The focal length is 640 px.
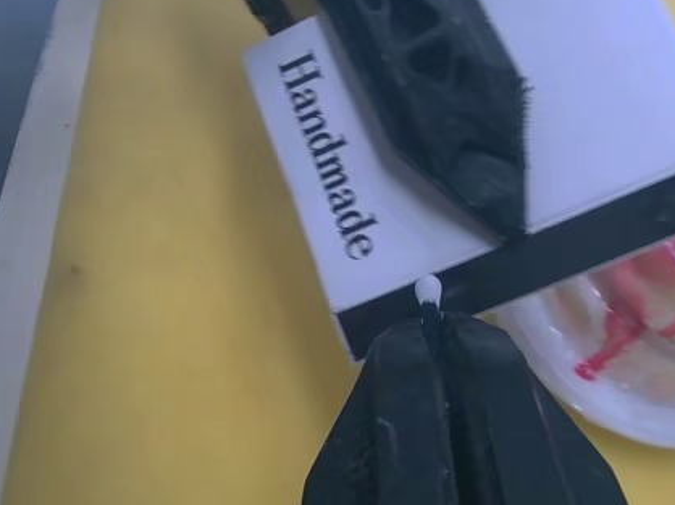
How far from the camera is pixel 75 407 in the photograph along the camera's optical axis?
17.4 cm

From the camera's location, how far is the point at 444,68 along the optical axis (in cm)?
11.7

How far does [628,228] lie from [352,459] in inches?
2.86

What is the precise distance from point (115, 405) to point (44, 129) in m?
0.108

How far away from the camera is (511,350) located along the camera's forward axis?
79mm

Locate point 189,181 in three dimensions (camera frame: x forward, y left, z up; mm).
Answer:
(228, 52, 25)

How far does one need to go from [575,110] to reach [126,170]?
16.0 cm

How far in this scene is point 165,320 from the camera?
0.195 m

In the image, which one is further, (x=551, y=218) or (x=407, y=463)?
(x=551, y=218)

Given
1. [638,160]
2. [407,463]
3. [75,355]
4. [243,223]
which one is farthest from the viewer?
[243,223]

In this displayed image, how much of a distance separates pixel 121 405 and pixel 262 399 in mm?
38

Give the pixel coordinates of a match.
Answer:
[427,292]

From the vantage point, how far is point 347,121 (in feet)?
0.429

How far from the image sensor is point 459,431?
0.228 ft

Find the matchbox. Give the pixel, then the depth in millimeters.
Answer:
[607,79], 115 millimeters

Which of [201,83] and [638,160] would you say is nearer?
[638,160]

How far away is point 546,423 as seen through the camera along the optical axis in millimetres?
67

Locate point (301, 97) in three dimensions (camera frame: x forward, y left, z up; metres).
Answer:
(0.136, 0.008, 0.033)

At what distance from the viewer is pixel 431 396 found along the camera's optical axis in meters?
0.071
